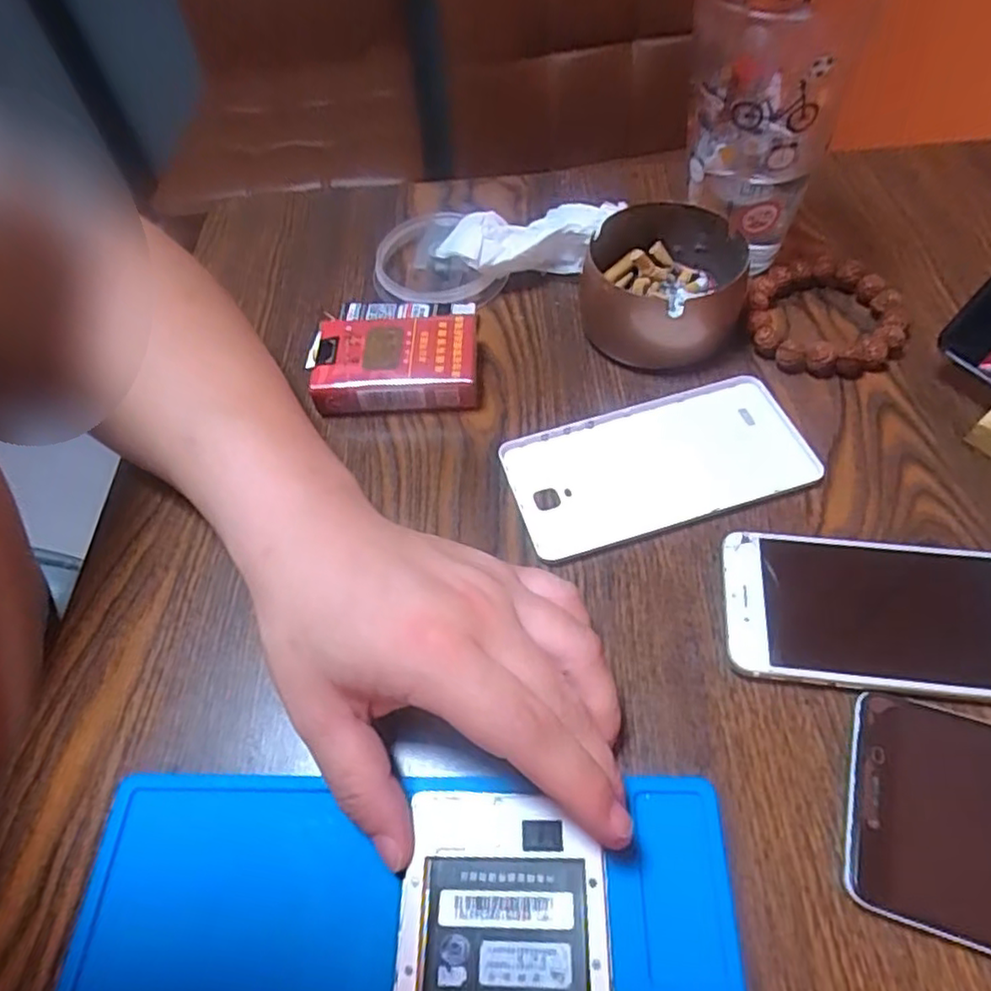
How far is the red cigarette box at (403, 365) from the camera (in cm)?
37.2
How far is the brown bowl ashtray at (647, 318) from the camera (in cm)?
37.4
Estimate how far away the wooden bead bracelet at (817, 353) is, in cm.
37.3
